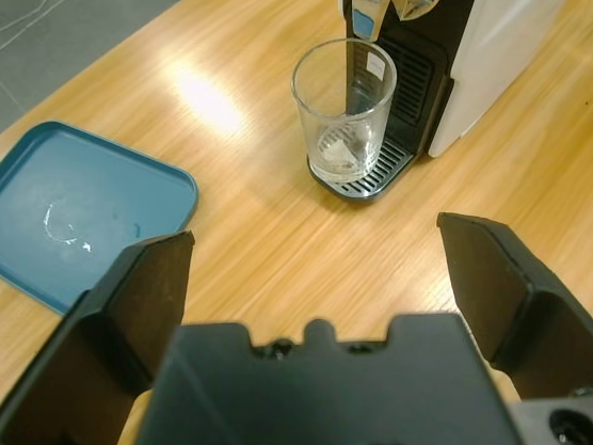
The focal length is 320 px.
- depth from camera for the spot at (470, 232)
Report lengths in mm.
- 96 mm
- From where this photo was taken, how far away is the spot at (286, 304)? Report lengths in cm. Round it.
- 27 cm
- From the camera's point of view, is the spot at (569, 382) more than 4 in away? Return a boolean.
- false
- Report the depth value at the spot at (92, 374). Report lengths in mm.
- 71 mm
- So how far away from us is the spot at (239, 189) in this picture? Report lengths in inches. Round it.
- 13 in
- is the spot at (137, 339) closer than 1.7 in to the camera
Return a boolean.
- false
